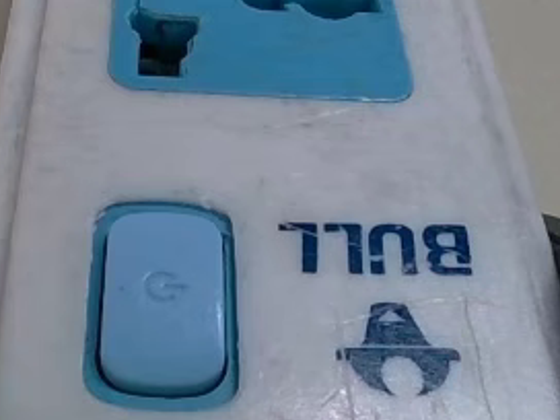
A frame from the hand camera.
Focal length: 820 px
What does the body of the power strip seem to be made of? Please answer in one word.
Plastic
Is the spot at pixel 466,330 more distant from the camera than 4 centimetres?
Yes.
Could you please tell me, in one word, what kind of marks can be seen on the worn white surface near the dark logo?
Scratches
How far from the camera would you say the power strip @ 260,48 is?
9.2 centimetres.
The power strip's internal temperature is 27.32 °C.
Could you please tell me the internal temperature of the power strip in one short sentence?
The power strip's internal temperature is 27.32 °C.
Is the spot at pixel 165,336 more distant from the camera than 3 centimetres?
Yes.
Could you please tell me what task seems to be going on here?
The camera seems to be viewing a power strip up close, perhaps to press its switch.
Find out if the spot at pixel 31,254 is farther than 20 centimetres from the camera
No.
